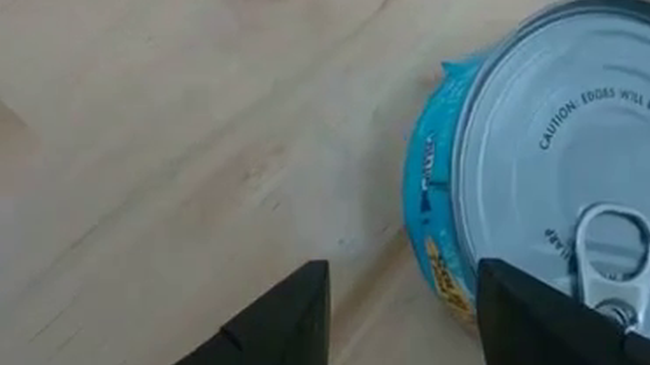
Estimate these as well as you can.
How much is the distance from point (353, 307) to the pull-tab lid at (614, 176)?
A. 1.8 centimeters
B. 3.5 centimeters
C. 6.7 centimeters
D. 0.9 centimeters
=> C.
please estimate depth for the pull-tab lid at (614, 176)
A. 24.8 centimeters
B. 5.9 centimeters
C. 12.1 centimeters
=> C.
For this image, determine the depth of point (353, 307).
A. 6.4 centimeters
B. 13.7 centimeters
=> B.
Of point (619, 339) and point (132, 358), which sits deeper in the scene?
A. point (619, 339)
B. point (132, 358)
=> B.
